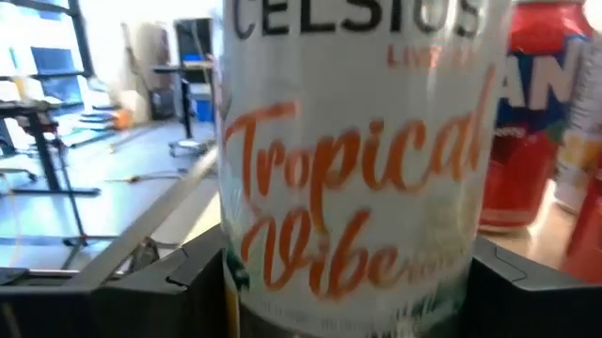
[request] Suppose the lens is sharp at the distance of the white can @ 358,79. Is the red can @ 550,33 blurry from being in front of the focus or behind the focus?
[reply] behind the focus
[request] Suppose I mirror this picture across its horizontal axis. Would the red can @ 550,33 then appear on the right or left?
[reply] right
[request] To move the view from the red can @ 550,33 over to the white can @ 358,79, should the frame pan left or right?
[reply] left
